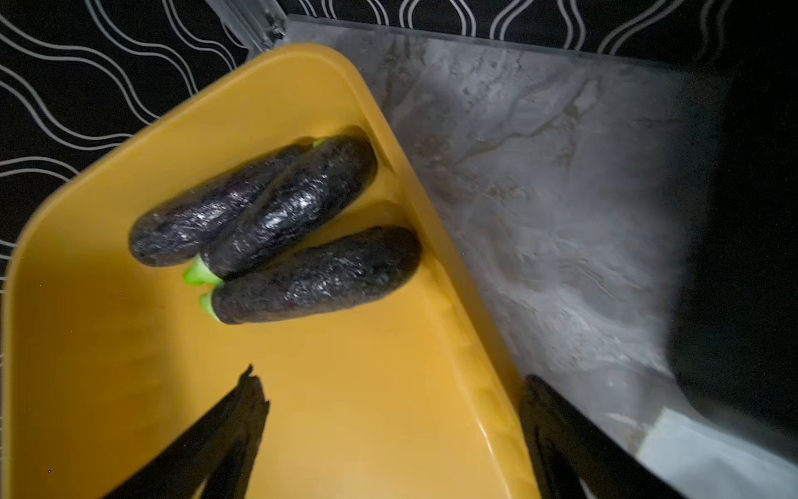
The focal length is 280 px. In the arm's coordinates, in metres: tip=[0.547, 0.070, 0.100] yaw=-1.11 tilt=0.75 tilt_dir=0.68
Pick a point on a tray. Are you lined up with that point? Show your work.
Tray: at (129, 346)
Going straight down, the gripper lands at: (418, 359)
Offset right in the picture ≈ -0.201 m
Offset up in the picture ≈ 0.005 m
Picture right, in the arm's axes = (cos(yaw), sin(yaw)) = (cos(-1.11), sin(-1.11)) = (0.445, -0.896)
Picture up, in the arm's axes = (-sin(yaw), cos(yaw)) = (0.896, 0.445)
Move = offset right * picture right + offset up * picture up = -0.201 * (0.445, -0.896) + 0.005 * (0.896, 0.445) = (-0.085, 0.182) m
Target = tip + move = (0.547, 0.070) + (-0.085, 0.182) = (0.462, 0.252) m
Length of the move = sqrt((-0.085)^2 + 0.182^2) = 0.201 m
Lined up (within 0.02 m)? 0.201 >= 0.02, so no
